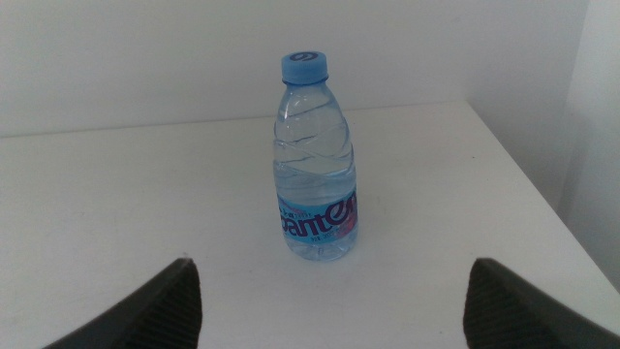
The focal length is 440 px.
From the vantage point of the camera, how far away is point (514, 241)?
36.9 centimetres

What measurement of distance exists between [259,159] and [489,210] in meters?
0.26

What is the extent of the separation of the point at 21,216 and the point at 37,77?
0.25m

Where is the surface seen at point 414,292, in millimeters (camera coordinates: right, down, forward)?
(83, 87, 330)

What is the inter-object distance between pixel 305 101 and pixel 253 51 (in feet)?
1.05

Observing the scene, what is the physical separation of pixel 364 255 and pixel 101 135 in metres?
0.44

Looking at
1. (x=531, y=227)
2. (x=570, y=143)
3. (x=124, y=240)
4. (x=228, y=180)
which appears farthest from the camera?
(x=570, y=143)

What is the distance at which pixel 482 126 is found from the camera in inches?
22.22

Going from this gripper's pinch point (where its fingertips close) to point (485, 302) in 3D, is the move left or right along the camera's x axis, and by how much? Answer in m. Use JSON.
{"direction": "right", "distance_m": 0.037}

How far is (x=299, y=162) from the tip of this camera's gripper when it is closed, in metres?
0.20

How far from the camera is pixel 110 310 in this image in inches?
3.46

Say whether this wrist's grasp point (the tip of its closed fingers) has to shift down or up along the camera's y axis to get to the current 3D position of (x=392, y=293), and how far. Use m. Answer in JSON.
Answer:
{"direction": "down", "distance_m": 0.056}

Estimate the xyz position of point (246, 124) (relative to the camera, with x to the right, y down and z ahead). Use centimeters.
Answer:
(-8.2, -7.4, 62.2)

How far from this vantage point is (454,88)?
0.63 metres

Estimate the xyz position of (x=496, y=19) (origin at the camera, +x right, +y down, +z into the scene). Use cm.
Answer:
(25.4, -20.7, 58.1)

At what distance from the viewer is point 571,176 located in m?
0.66

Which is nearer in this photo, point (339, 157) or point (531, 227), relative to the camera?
point (339, 157)

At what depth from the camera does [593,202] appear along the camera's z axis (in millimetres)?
609

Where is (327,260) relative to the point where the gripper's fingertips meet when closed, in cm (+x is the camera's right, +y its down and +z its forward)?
(1.3, 3.7, 24.5)

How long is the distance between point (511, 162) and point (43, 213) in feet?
1.65

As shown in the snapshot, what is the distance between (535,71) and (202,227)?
1.663 feet

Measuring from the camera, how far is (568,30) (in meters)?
0.59

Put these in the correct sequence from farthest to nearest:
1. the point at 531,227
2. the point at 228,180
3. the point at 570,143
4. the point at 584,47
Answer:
1. the point at 570,143
2. the point at 584,47
3. the point at 228,180
4. the point at 531,227

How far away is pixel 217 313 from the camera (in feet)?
1.07

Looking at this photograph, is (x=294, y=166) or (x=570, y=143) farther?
(x=570, y=143)

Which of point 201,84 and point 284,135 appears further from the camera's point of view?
point 201,84

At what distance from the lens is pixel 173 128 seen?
62.6 cm
